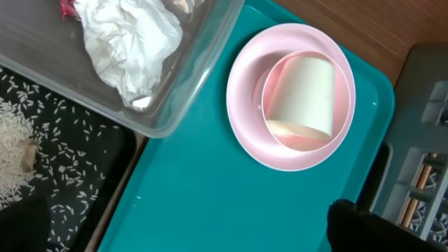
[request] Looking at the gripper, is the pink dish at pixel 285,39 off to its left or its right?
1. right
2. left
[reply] 1.
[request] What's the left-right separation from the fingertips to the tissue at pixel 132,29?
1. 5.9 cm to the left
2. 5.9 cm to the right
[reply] 1.
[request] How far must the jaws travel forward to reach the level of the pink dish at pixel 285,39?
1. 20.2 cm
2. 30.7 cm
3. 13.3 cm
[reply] 2.
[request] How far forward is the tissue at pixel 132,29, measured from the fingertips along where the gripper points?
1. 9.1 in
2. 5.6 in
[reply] 1.
